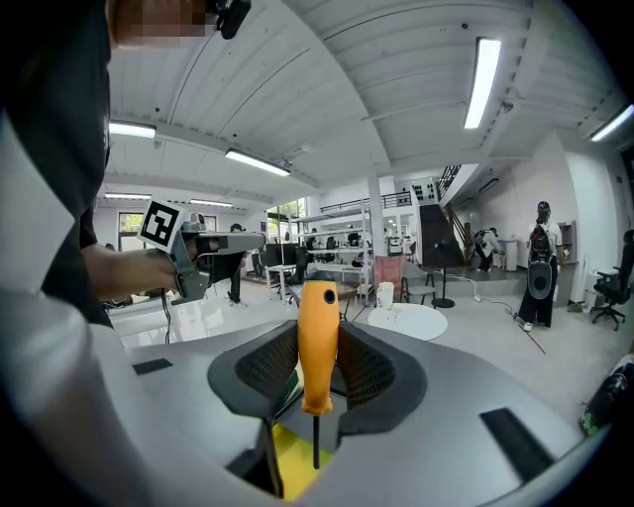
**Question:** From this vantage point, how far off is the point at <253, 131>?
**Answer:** around 1.822 m

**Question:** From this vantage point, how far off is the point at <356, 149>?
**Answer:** around 2.466 m

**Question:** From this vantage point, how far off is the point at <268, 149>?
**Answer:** around 2.339 m

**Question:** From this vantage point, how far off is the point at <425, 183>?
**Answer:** around 7.264 m

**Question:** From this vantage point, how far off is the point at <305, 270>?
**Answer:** around 3.136 m

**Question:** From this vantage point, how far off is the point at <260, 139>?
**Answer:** around 2.042 m

